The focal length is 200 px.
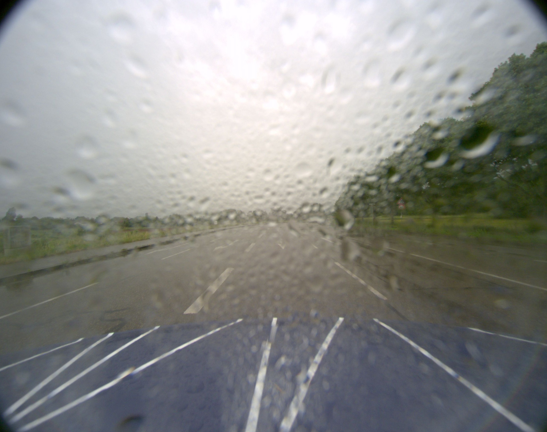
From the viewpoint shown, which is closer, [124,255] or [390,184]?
[124,255]

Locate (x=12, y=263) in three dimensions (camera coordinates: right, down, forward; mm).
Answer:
(-10145, 1867, 7716)

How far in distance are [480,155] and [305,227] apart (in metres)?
20.9

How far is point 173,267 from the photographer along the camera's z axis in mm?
7320

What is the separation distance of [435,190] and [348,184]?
3021 centimetres

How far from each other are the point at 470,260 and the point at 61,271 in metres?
14.9

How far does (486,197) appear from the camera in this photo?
72.2 metres

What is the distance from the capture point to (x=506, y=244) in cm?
981

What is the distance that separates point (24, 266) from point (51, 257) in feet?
4.14

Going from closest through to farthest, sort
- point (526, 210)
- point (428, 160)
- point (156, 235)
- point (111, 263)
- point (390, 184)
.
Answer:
point (111, 263)
point (156, 235)
point (428, 160)
point (390, 184)
point (526, 210)

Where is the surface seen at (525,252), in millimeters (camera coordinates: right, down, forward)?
(11799, 1740, 9021)

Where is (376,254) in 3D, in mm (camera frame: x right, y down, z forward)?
(4420, 1659, 8372)

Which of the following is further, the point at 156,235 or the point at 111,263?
the point at 156,235

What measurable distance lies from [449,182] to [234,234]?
21.6m

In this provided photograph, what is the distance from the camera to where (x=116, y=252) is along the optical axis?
10584mm

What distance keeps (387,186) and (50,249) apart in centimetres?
3435

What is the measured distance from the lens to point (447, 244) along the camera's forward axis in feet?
36.3

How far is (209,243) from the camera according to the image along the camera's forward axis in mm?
13756

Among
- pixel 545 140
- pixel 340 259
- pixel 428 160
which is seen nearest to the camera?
pixel 340 259

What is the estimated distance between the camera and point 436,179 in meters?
19.1

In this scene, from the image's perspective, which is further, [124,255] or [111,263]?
[124,255]

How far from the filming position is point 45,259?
8.72 metres

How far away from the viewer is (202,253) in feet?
32.6
